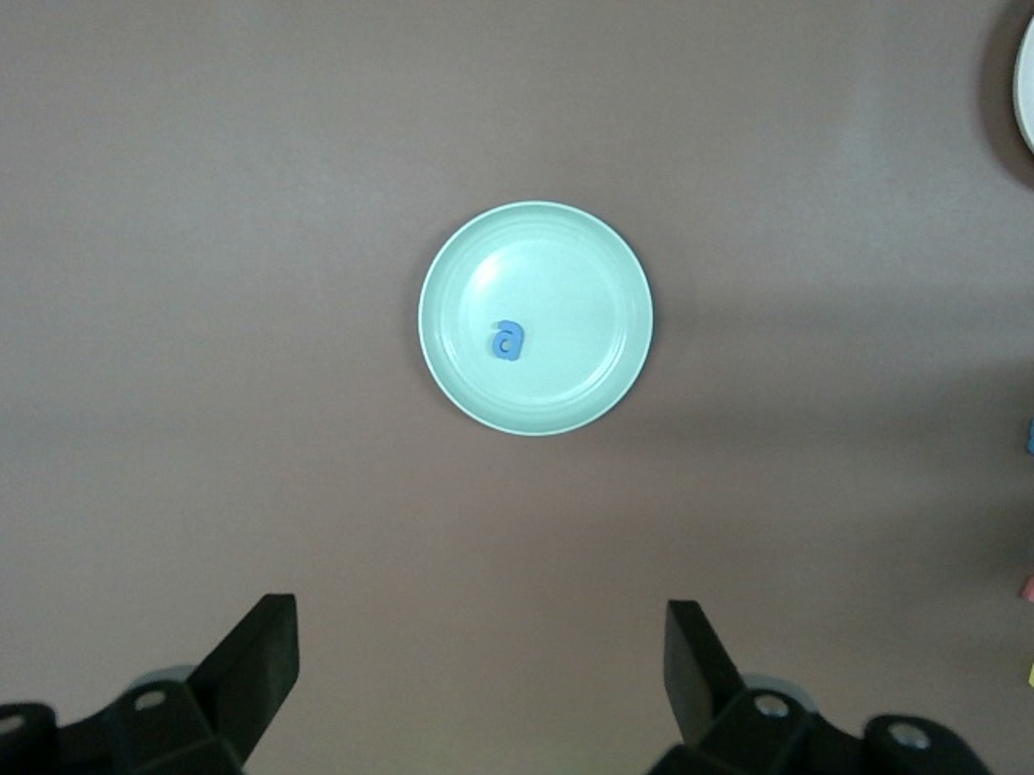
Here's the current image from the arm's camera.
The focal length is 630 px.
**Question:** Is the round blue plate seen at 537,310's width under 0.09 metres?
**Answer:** No.

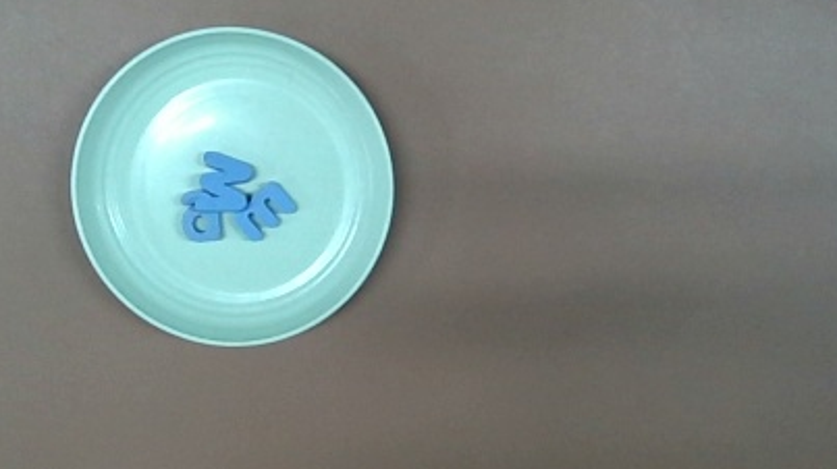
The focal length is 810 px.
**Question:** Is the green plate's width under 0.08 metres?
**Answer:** No.

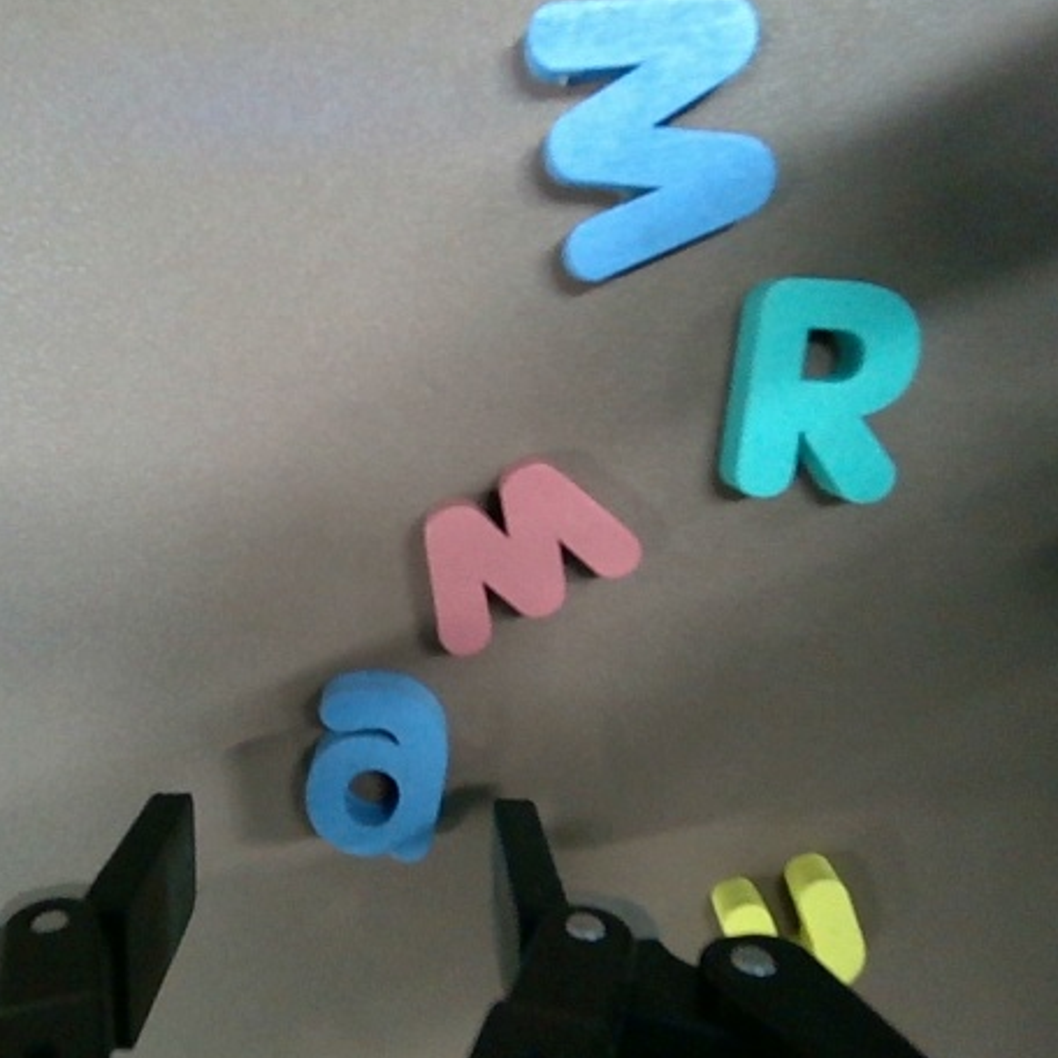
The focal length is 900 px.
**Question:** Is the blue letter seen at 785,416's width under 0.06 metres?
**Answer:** Yes.

